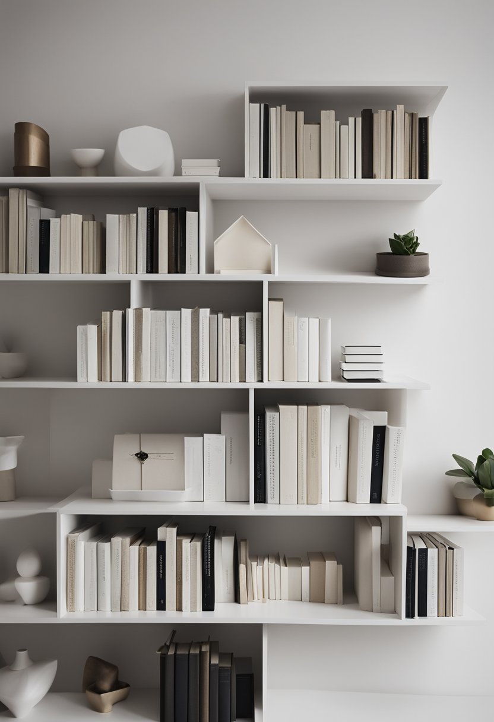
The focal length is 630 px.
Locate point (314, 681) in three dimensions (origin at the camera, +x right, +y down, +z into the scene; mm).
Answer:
(240, 1142, 2258)

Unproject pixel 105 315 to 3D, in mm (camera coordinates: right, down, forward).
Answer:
(-458, -147, 2047)

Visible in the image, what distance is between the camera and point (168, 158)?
208cm

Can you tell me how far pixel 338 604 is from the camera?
2102mm

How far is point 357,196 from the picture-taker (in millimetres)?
2186

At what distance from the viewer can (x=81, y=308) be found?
7.47 feet

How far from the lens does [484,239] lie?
2.26 metres

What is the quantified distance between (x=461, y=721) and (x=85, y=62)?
259 centimetres

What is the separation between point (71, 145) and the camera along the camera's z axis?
2.27 metres

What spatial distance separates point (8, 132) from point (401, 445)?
1751 millimetres

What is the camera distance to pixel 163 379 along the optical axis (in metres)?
2.06

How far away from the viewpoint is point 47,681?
207 cm

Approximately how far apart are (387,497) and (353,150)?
3.77 feet

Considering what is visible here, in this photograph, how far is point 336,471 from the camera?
82.8 inches

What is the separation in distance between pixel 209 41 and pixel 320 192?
70cm

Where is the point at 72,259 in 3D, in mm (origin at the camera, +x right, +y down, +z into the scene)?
(-571, -332, 2076)

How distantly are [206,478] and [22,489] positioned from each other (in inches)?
28.4

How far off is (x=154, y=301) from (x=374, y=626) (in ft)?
4.61
